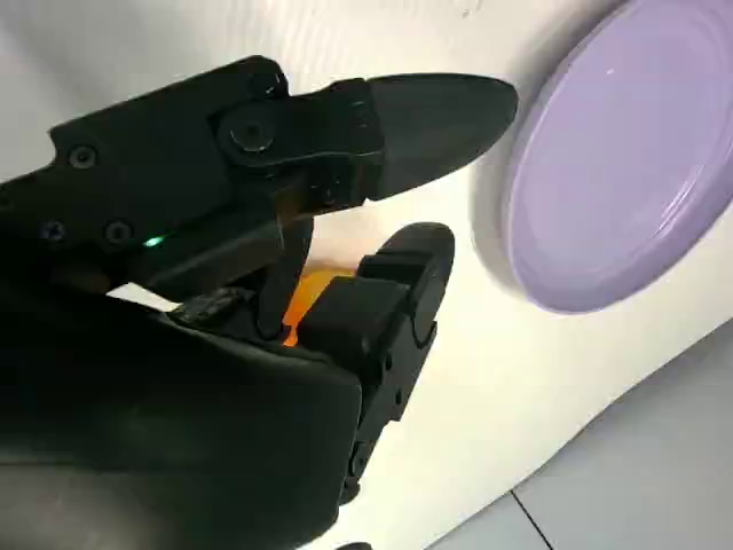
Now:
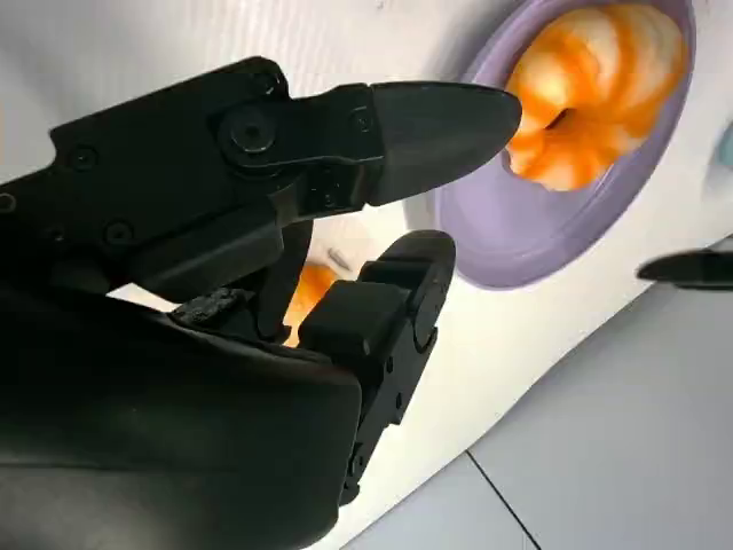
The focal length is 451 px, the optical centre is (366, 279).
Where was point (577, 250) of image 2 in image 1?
[651, 274]
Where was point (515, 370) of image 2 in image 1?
[573, 404]
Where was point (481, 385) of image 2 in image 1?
[536, 417]
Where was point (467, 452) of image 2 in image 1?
[514, 492]
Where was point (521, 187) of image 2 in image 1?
[596, 201]
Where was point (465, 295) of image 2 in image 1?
[528, 315]
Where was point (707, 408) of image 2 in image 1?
out of view
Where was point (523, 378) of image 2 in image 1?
[581, 414]
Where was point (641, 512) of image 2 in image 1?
out of view
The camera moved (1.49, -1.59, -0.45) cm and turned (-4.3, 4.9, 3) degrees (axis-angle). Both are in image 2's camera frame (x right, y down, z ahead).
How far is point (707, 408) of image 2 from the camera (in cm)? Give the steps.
Same point in image 1: out of view, so can't triangulate
Estimated depth: about 45.6 cm
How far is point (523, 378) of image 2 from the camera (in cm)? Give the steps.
Same point in image 1: (581, 414)
Lens distortion: small
Without the rotation = (581, 414) rotated by (4.3, -4.9, -3) degrees = (538, 364)
Disparity in x = 538 - 523 = 15 px
Pixels from centre = 538 - 366 = 172 px
Depth = (focal length * move right - pixels from centre * move ahead) / disparity = (451 * 1.49 - 172 * (-0.45)) / 15 = (671.99 - (-77.4)) / 15 = 749.39 / 15 = 50.0 cm
